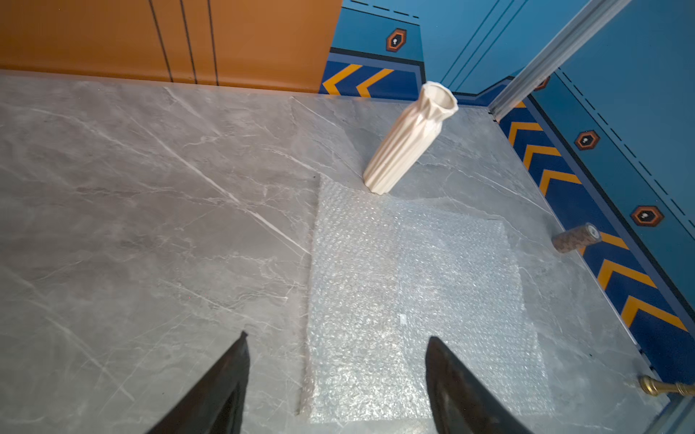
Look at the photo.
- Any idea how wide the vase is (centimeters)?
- 5.7 centimeters
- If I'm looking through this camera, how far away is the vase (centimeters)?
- 33.8 centimeters
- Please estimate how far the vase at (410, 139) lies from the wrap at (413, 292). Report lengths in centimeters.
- 21.8 centimeters
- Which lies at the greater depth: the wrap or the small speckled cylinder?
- the small speckled cylinder
